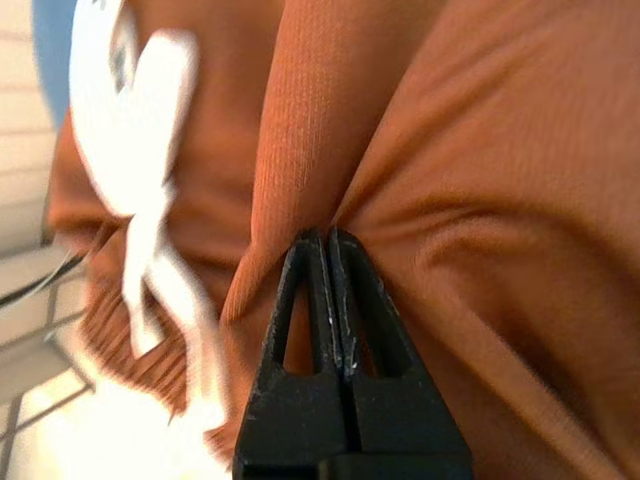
Quick one: the spot at pixel (341, 205) or the spot at pixel (99, 241), which is farther out from the camera? Answer: The spot at pixel (99, 241)
If you measured straight from the spot at pixel (129, 359) to the spot at pixel (341, 205) with a ruler, what would you get? Answer: 12 centimeters
Distance of the spot at pixel (129, 359) from the lens? Answer: 18 centimeters
From where this photo was taken, how far away is the spot at pixel (118, 360)? Answer: 18 centimeters
Now find how far the spot at pixel (118, 360) is from the spot at pixel (99, 241). Answer: 6 centimeters
